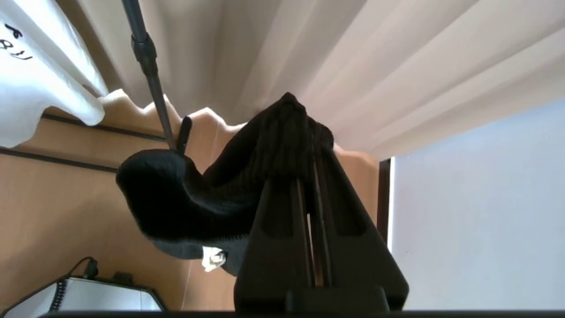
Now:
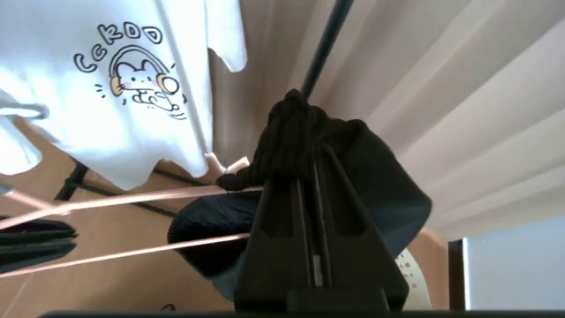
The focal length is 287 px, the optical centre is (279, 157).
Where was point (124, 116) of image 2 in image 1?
out of view
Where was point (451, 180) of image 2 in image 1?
[371, 104]
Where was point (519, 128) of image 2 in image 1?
[423, 44]
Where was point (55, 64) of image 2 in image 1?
out of view
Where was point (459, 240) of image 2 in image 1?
[388, 159]
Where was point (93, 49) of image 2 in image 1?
out of view
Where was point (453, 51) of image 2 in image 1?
out of view
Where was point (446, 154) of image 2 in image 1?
[360, 77]
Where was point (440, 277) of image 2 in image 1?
[371, 195]
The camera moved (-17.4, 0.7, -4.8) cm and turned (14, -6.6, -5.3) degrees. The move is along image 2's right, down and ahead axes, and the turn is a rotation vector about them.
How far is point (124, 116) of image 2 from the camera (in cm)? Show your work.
Same point in image 1: out of view, so can't triangulate
Depth ≈ 65.3 cm
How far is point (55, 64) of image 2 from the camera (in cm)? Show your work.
Same point in image 1: out of view, so can't triangulate
Depth ≈ 46.9 cm
